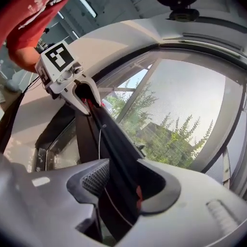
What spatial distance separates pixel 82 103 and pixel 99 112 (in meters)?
0.054

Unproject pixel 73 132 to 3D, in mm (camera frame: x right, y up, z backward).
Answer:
(-408, -69, -527)

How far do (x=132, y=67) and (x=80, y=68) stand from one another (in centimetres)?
45.4

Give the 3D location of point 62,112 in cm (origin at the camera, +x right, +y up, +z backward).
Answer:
(-41.2, 7.3, -40.2)

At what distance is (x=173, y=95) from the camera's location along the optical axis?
1.325 feet

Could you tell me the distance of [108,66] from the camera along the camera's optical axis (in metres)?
0.392

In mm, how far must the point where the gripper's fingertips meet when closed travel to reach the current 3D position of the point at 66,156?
842

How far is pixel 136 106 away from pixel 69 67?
0.549 meters

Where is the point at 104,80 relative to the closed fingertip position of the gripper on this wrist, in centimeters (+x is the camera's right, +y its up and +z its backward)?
(-10.9, 31.2, -29.2)

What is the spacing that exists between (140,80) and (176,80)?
0.929ft

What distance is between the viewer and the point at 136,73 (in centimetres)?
51.5

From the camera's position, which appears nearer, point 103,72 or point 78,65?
point 78,65

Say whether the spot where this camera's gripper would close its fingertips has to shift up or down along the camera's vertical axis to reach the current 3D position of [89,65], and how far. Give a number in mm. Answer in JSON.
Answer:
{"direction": "up", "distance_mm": 390}

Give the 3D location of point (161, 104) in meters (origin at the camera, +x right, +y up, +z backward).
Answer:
(0.259, 0.126, -0.455)

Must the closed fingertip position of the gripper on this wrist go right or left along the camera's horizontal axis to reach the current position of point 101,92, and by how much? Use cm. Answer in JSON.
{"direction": "left", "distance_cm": 14.0}

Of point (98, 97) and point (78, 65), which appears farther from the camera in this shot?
point (98, 97)

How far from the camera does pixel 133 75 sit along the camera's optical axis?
20.27 inches

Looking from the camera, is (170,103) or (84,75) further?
(170,103)

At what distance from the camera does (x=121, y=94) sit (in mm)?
557

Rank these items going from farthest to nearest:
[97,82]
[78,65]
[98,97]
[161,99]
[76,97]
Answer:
[161,99] → [97,82] → [98,97] → [76,97] → [78,65]

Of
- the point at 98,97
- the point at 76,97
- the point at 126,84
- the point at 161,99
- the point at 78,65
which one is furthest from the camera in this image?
the point at 126,84

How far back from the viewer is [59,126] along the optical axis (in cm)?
44.0

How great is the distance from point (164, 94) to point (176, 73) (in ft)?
0.615

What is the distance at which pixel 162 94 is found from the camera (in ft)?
1.502

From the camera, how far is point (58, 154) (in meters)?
0.551

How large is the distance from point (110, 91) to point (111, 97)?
0.052m

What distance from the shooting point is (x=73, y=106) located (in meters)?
0.164
